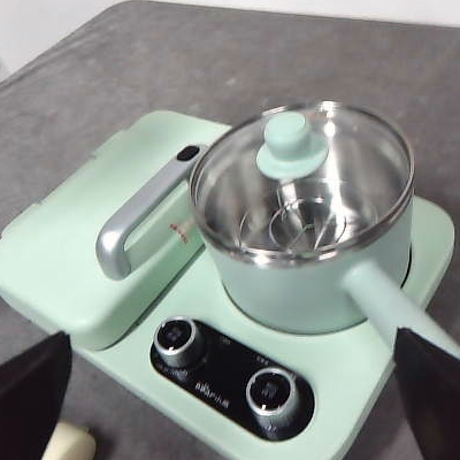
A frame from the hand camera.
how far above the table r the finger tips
~11.0 inches

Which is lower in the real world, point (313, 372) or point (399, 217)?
point (313, 372)

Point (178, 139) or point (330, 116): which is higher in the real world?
point (330, 116)

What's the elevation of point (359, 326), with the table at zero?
~2.1 inches

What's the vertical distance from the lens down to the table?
~15.2 inches

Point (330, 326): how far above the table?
~2.5 inches

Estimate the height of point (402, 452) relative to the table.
~0.0 inches

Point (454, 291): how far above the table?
~0.0 inches

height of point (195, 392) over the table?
~2.2 inches

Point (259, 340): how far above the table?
~2.1 inches

